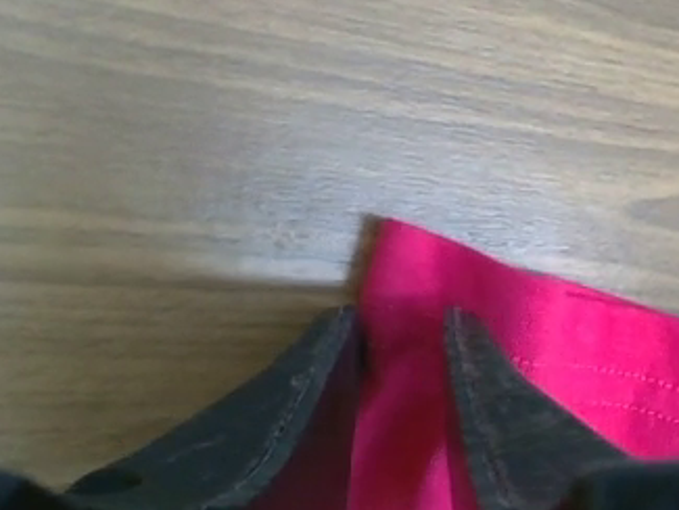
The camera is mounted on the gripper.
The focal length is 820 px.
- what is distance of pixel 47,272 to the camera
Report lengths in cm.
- Estimated at 13.5 centimeters.
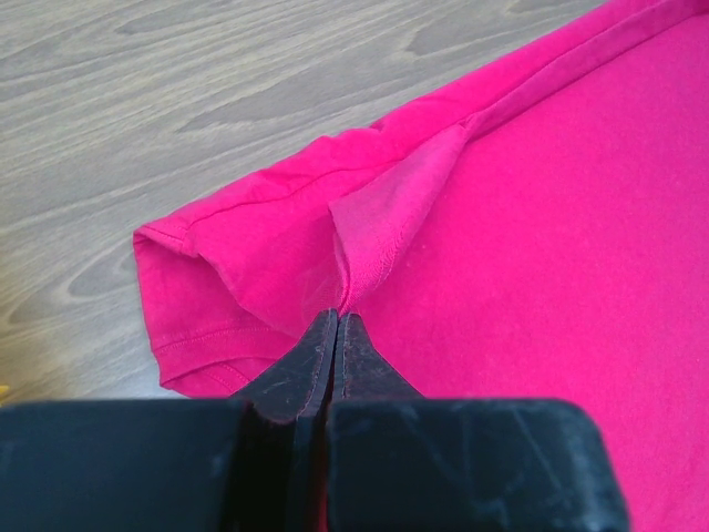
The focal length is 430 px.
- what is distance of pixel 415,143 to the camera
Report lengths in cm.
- Estimated at 31.2 centimeters.
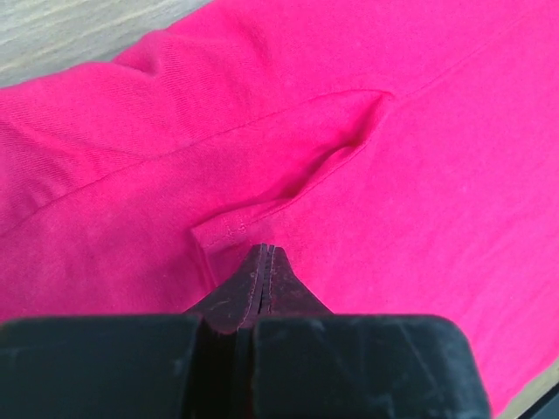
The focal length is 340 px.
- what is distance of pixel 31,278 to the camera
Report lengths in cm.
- Estimated at 12.7 centimeters.
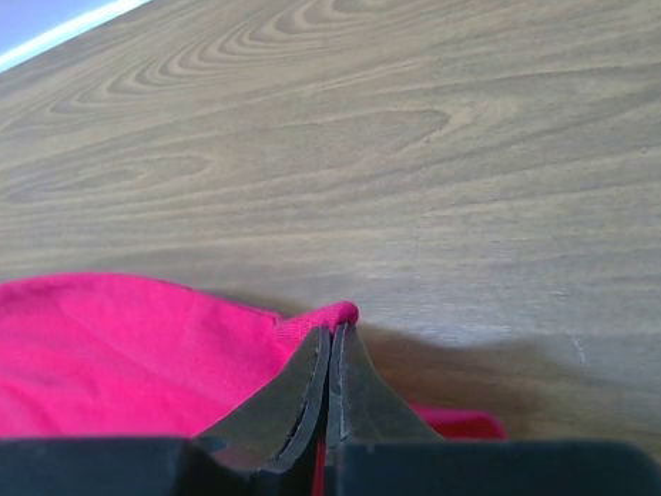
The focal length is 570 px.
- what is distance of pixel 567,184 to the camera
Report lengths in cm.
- Estimated at 19.0 centimeters.
